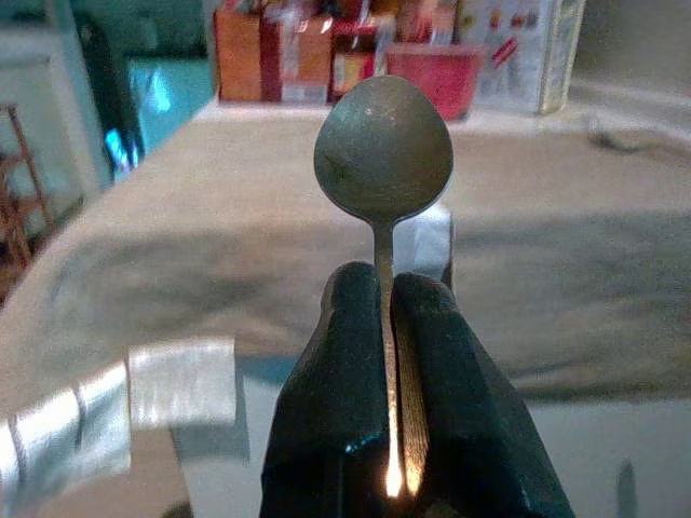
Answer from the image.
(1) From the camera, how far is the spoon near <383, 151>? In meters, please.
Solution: I'd say 0.126 m.
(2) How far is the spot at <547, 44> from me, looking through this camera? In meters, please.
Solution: 0.557 m.
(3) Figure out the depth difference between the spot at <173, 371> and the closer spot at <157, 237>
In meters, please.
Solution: 0.039 m farther.
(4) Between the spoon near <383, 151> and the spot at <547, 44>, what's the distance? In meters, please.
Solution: Just about 0.554 m.
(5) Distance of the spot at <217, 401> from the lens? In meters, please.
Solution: 0.297 m from the camera.
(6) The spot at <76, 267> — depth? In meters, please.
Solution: It's about 0.248 m away.
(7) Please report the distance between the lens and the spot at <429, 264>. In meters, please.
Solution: It's about 0.286 m away.
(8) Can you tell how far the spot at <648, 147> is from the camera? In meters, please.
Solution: That's 0.418 m.
